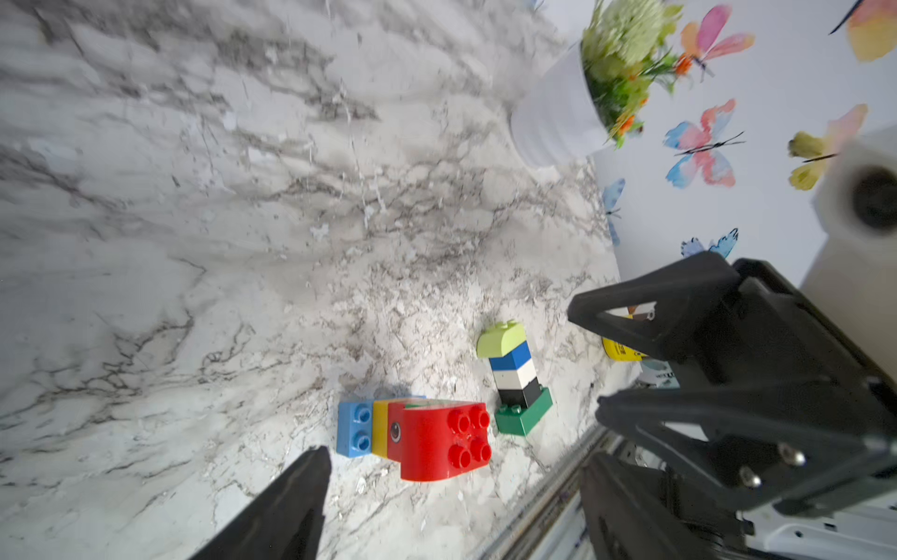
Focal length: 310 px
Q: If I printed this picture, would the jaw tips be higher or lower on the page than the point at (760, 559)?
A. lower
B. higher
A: B
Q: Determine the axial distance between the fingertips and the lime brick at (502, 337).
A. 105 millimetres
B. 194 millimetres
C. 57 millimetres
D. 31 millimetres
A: B
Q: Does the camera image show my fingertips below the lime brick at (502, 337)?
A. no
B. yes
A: B
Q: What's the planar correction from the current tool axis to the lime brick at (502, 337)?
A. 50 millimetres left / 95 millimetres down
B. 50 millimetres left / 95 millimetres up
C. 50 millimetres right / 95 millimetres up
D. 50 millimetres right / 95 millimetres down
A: D
